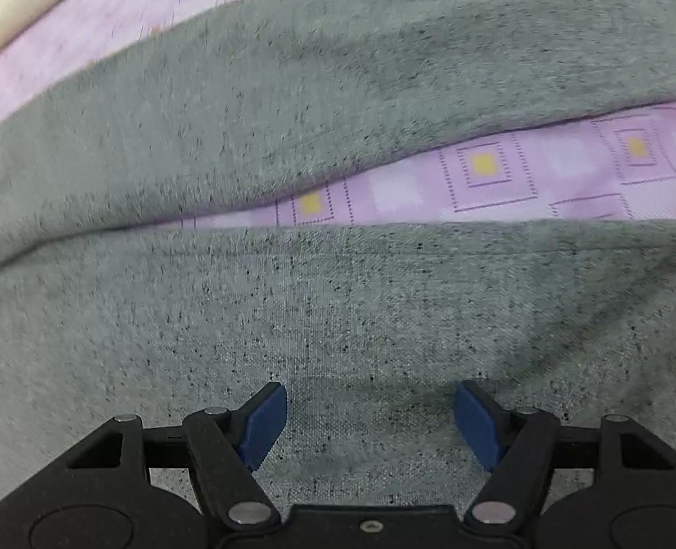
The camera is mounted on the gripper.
1. Checking: how far is pixel x=182, y=57 from my camera right now in centimetres?
24.7 centimeters
2. How far away does the grey pants at x=348, y=322 sit from the point where this was shot in centimetres?
16.3 centimeters
3. Give me the range from the camera to pixel x=493, y=359. (Unit: centimetres)
14.2 centimeters
4. Depth reading at pixel x=181, y=203 in centimetres?
19.8 centimeters
5. If you stretched a string from pixel x=159, y=231 straight to the grey pants at x=348, y=322, how long would it be in centimetres?
11.5 centimeters
6. Estimate the distance between the camera and pixel x=522, y=333. (Unit: centimetres)
14.2 centimeters
7. Depth estimate for pixel x=351, y=205, please. (Unit: centimetres)
17.9 centimeters
